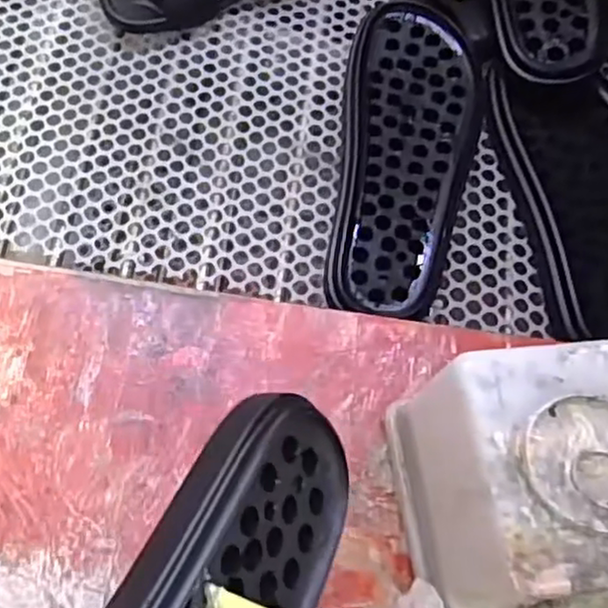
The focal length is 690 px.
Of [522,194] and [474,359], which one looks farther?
[522,194]

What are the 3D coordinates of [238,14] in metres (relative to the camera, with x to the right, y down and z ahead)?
(-0.060, -0.258, 0.615)

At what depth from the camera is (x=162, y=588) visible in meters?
0.226

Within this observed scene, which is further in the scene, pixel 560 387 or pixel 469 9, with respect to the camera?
pixel 469 9

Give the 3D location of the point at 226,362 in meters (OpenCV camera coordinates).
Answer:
(-0.051, 0.038, 0.443)

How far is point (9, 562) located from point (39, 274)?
0.602 feet

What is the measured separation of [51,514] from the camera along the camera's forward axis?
0.390 meters

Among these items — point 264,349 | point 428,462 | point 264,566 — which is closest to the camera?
point 264,566

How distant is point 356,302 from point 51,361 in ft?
0.705

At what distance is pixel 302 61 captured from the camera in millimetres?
604

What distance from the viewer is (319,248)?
21.00 inches

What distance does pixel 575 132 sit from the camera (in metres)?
0.587

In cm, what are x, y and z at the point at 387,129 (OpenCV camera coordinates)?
(6.3, -13.5, 54.8)

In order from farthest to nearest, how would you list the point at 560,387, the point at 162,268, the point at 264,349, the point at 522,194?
the point at 522,194 → the point at 162,268 → the point at 264,349 → the point at 560,387

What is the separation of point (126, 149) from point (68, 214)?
73 mm

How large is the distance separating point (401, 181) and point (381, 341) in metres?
0.137

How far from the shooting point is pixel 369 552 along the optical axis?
1.350 feet

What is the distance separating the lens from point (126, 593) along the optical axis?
227mm

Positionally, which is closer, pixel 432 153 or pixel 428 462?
pixel 428 462

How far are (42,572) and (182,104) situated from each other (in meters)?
0.378

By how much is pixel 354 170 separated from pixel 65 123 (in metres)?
0.236

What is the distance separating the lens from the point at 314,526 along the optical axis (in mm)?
304

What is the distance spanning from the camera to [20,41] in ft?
1.875
